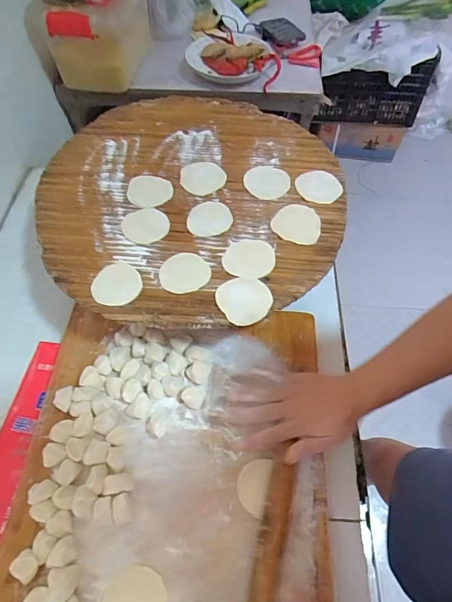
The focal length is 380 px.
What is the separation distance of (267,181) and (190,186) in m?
0.119

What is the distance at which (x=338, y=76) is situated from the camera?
153.5cm

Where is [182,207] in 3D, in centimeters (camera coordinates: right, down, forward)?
(-6.5, -13.9, 56.1)

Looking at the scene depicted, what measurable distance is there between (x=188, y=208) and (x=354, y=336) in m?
1.100

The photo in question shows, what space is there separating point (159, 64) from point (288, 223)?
2.017 ft

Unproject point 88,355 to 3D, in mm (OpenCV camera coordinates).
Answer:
(-195, 77, 537)

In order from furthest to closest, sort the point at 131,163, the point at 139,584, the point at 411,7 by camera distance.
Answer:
the point at 411,7, the point at 131,163, the point at 139,584

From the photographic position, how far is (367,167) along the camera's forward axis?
185.1cm

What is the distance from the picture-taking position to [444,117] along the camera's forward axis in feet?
6.294

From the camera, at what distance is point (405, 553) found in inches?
21.50

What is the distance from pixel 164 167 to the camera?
61.1cm

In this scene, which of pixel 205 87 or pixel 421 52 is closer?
pixel 205 87

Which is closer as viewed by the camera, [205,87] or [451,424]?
[205,87]

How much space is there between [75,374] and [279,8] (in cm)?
125.5

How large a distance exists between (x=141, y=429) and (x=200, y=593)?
18.7cm

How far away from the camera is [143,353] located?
0.528 metres

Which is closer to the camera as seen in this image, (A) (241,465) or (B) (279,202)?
(A) (241,465)

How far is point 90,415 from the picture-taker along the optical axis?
0.484 metres

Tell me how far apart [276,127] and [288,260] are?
0.287 m

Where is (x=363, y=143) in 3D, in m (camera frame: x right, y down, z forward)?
(0.674, -0.773, 1.847)

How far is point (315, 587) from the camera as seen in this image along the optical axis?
0.407 m

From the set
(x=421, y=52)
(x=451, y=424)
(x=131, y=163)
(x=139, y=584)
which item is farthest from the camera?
(x=421, y=52)

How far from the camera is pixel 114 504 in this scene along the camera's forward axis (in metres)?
0.431
